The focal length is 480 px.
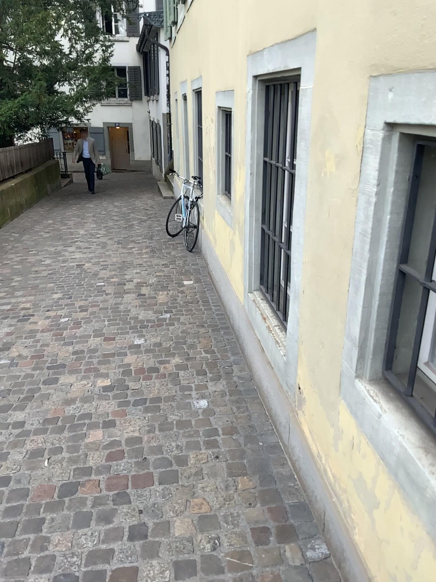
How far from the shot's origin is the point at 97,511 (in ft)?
6.68

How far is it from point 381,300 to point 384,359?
0.22 meters

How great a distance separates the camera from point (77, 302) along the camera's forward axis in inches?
184

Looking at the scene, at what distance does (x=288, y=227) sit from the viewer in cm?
218

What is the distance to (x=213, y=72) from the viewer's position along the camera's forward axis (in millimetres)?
4590

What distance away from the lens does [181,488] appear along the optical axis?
2145 mm

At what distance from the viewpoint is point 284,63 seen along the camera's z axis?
2.10 meters

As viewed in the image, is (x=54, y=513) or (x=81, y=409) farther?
(x=81, y=409)

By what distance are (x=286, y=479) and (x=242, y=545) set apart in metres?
0.43

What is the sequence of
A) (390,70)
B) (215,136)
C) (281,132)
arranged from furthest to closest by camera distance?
1. (215,136)
2. (281,132)
3. (390,70)

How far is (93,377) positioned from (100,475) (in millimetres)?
1023

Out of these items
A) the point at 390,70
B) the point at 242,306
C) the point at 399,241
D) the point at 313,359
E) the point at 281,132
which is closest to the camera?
the point at 390,70

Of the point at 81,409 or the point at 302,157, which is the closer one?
the point at 302,157

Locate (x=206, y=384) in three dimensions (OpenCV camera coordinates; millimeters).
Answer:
(-67, 635, 3057)

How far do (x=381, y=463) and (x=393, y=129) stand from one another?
93 cm

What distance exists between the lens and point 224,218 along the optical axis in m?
4.31

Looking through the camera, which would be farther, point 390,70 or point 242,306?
point 242,306

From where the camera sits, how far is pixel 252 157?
120 inches

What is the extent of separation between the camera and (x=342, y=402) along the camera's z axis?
163 cm

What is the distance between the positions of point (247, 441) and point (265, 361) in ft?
1.68

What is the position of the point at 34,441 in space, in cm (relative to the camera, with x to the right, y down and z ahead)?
(-97, 83, 254)

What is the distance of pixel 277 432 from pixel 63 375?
155 centimetres

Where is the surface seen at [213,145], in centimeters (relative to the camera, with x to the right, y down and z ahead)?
(-4, -140, 482)
